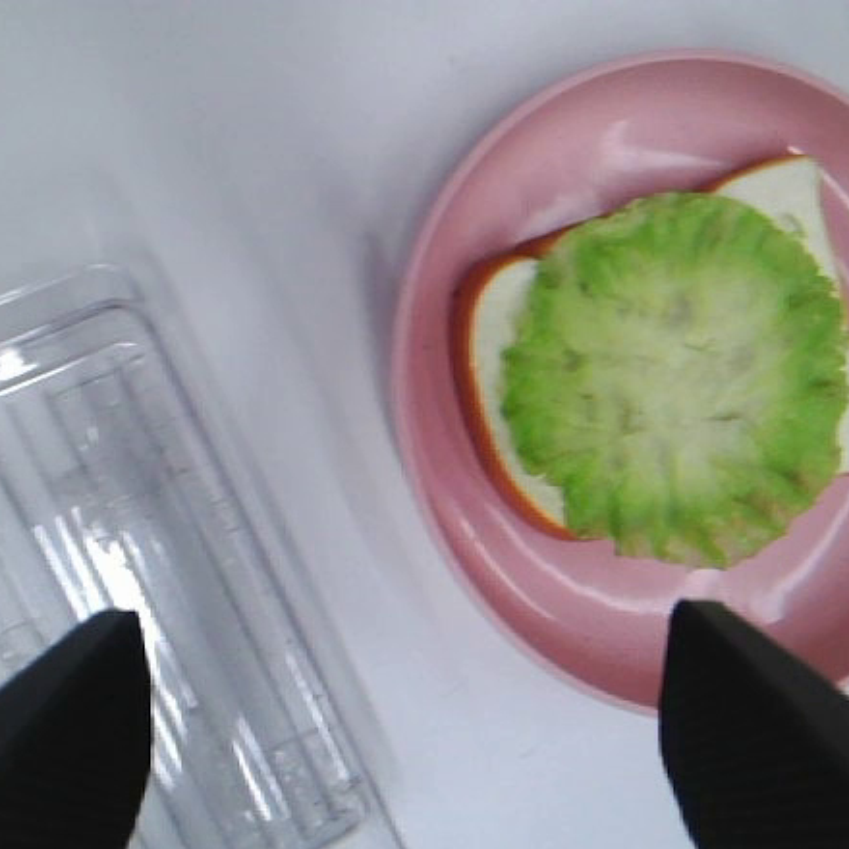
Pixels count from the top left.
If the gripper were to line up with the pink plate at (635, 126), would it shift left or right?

right

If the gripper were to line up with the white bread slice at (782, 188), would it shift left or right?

right

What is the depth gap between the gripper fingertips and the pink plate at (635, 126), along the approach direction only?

22.4 centimeters

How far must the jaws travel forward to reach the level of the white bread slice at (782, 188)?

21.0 centimeters

